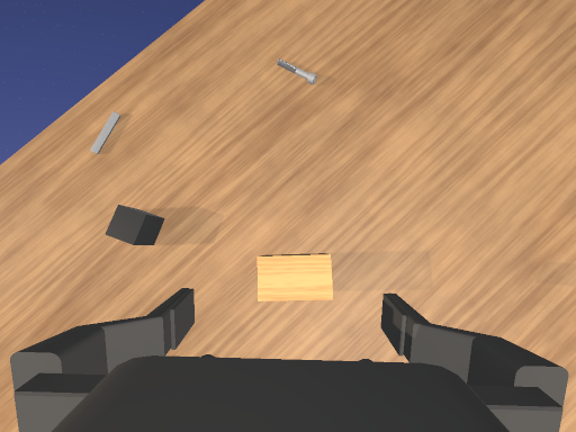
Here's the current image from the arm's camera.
Seen from the camera, the block at (295, 277) lies at a depth of 0.163 m.
Relative to the camera, the bolt at (298, 71) sits at a depth of 0.220 m.
The cube at (134, 226) sits 0.187 m from the camera.
The estimated depth of the surface at (117, 276) from the camera is 0.209 m.
The direct distance between the block at (295, 277) and the bolt at (298, 71) works out to 0.191 m.
The surface at (511, 159) appears at a camera distance of 0.206 m.
Measured from the camera, the surface at (3, 316) is 0.209 m away.
The surface at (210, 52) has a depth from the camera of 0.236 m.
